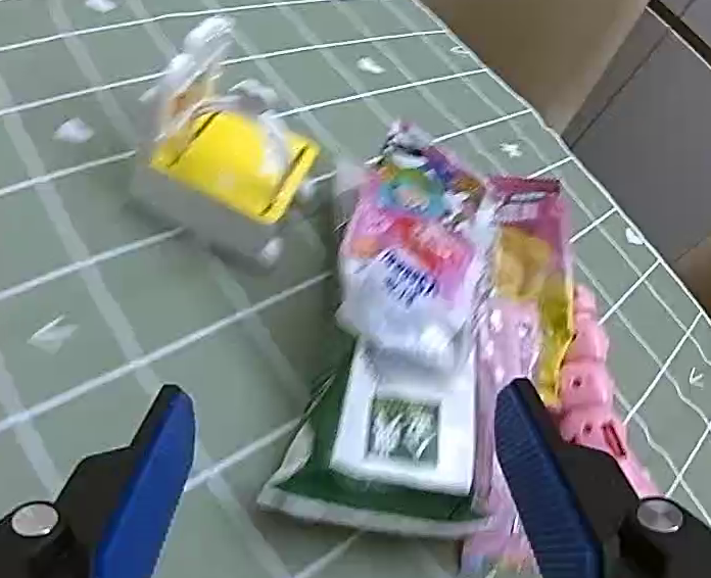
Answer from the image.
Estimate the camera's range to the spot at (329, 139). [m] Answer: 0.329 metres, roughly.
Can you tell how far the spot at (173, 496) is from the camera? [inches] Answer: 4.0 inches from the camera.
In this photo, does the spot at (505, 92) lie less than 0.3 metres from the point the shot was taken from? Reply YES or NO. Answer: NO.
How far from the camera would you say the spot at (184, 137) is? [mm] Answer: The camera is 243 millimetres from the spot at (184, 137).
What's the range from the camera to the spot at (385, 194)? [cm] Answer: Close to 25.3 centimetres.
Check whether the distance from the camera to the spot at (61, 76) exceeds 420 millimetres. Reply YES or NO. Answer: NO.
